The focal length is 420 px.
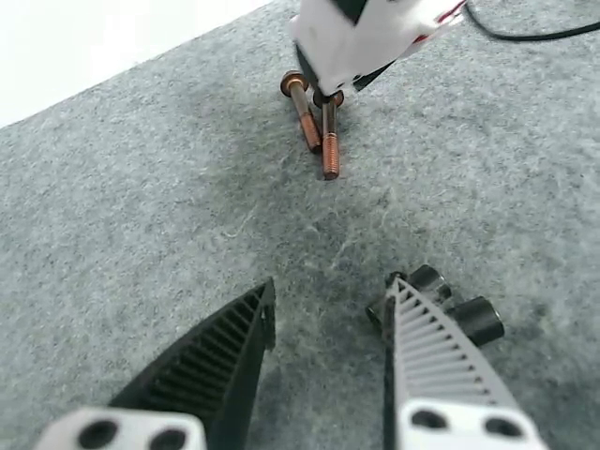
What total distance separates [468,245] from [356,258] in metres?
0.053

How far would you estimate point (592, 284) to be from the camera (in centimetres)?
17.9

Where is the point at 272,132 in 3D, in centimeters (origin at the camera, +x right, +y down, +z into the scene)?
(-1.8, -6.3, 28.9)

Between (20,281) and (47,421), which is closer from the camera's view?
(47,421)

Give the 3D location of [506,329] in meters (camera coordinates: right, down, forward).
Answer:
(0.086, 0.043, 0.176)

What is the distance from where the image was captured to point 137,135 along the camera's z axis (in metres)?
0.326

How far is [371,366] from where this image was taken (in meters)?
0.180

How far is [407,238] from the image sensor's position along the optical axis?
0.213 m

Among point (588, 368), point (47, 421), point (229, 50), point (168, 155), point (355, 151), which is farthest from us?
point (229, 50)

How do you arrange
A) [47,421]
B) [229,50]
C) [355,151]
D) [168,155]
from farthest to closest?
[229,50], [168,155], [355,151], [47,421]

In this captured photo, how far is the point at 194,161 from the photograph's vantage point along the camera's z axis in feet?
0.953

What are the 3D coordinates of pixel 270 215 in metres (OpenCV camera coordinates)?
(-0.017, -0.006, 0.244)

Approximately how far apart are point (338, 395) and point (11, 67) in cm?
37.6

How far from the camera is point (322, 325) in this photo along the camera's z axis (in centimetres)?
19.6

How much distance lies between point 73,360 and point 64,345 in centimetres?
1.3

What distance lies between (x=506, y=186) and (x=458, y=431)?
0.174 metres

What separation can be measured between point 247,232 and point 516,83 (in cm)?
18.8

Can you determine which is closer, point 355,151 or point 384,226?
point 384,226

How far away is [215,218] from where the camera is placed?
9.96 inches

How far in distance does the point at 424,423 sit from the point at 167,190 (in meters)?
0.236

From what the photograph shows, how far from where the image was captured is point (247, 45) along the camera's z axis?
1.202ft

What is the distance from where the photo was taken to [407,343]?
4.15 inches

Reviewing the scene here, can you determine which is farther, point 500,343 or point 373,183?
point 373,183
